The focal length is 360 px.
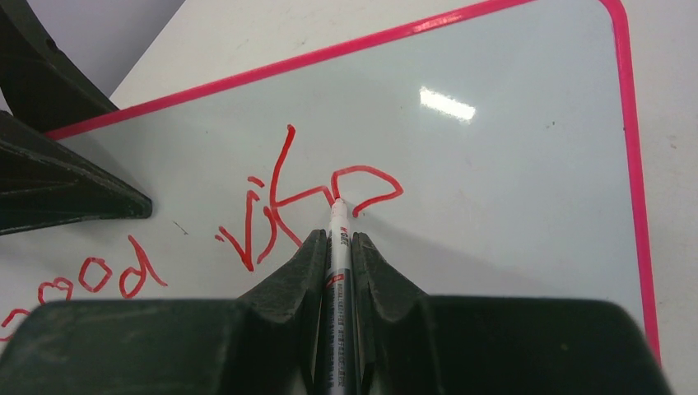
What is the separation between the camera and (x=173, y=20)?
0.57 m

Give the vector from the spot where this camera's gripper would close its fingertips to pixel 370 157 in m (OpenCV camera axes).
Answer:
(0.015, -0.037, 0.021)

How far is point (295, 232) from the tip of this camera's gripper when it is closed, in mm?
42

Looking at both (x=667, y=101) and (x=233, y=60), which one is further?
(x=233, y=60)

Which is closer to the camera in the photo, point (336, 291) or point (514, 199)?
point (336, 291)

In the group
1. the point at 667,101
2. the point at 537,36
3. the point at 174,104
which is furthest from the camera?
the point at 667,101

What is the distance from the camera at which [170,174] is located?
18.9 cm

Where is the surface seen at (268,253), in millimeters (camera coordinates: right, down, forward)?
(-41, 30, 189)

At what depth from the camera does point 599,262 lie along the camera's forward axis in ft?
0.53

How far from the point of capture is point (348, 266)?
11.8 cm

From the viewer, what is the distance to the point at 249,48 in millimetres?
482

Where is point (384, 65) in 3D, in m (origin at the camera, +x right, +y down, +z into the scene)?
(0.017, -0.059, 0.161)

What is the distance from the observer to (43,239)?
209 mm

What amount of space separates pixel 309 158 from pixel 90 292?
160 mm

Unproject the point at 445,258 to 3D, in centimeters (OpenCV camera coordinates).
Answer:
(4.8, 3.0, 17.4)

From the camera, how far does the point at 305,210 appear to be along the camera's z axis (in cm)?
18.1

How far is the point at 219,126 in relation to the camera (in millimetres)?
180

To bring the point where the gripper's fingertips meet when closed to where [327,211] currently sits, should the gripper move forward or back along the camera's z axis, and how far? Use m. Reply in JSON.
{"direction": "forward", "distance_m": 0.030}

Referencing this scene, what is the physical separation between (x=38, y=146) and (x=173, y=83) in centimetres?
39.5

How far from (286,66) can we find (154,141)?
0.08 m

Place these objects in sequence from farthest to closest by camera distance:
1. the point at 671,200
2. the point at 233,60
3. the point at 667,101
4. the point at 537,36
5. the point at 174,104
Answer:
the point at 233,60, the point at 667,101, the point at 671,200, the point at 174,104, the point at 537,36

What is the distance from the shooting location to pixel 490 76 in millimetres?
155

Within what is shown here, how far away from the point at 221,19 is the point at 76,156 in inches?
17.35

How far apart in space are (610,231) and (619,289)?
2.8 centimetres

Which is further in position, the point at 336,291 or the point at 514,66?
the point at 514,66

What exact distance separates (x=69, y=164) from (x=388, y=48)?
0.16 m

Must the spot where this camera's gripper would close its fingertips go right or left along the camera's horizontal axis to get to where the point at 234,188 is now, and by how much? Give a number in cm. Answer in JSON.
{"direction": "left", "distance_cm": 5.5}
